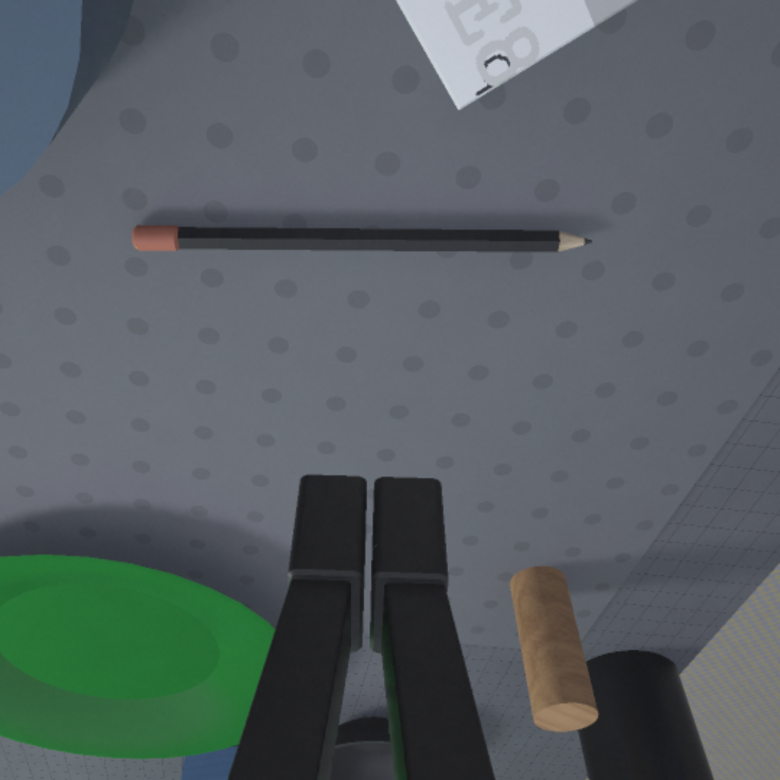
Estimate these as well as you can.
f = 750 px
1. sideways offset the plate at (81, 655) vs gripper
left: 14.0 centimeters
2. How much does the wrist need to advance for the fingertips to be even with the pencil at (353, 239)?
11.0 centimeters
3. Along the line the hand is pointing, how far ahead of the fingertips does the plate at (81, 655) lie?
12.3 centimeters
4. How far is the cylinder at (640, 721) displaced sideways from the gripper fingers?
right: 12.6 centimeters
